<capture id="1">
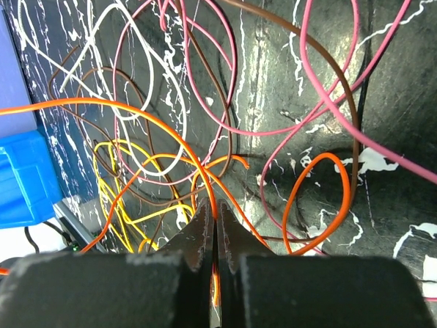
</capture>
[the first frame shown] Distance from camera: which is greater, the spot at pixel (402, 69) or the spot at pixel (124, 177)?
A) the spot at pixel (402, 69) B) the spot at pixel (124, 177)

B)

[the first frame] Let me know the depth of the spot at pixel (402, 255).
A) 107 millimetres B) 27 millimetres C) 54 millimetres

A)

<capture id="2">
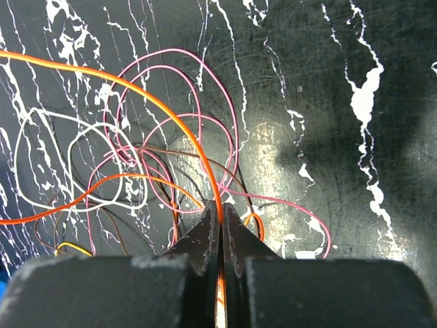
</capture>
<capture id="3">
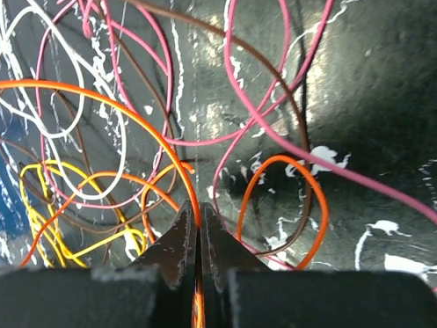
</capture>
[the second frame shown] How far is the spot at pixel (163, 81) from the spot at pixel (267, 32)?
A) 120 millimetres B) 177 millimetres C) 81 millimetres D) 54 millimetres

C)

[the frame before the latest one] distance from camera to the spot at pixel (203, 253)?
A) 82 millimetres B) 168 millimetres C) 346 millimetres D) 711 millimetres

A)

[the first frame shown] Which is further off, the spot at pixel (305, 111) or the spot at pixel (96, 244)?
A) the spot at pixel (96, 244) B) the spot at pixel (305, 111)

A)

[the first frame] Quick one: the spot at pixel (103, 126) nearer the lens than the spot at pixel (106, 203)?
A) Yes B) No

A)

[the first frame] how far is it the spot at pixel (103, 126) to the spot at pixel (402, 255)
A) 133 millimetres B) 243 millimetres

B)

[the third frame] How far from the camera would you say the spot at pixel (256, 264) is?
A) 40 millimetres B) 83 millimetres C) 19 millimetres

B)

